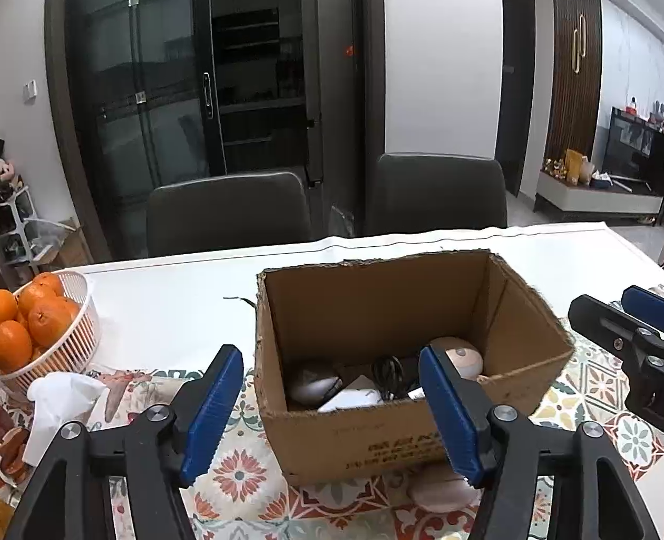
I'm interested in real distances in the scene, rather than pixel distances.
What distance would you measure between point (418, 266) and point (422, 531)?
250 millimetres

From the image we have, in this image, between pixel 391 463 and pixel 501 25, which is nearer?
pixel 391 463

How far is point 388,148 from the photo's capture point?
134.2 centimetres

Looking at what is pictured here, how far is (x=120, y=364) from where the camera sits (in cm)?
37.0

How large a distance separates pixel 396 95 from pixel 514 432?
1.398 metres

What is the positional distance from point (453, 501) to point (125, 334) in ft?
1.574

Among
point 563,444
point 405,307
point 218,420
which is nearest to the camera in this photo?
point 563,444

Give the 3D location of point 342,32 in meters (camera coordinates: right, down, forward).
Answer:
(0.048, -1.093, 1.203)

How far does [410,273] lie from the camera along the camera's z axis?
0.989 feet

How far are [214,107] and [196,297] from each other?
3.554 feet

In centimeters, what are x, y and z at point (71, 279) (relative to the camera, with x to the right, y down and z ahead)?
(-45.3, 1.7, 43.1)

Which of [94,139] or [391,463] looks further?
[94,139]

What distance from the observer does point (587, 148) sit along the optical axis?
7.109 ft

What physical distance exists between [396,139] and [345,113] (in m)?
0.303

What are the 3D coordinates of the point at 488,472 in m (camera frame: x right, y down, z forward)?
(0.039, 0.050, 0.062)

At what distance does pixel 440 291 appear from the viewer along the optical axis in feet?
1.051

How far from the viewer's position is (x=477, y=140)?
53.50 inches

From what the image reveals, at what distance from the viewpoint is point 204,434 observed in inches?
3.07

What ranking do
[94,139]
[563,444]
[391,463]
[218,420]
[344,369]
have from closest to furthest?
[563,444] → [218,420] → [391,463] → [344,369] → [94,139]

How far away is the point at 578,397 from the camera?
0.297 meters

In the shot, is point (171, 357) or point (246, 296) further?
point (246, 296)

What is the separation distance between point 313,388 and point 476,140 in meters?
1.470

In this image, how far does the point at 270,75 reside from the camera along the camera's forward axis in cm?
207.3
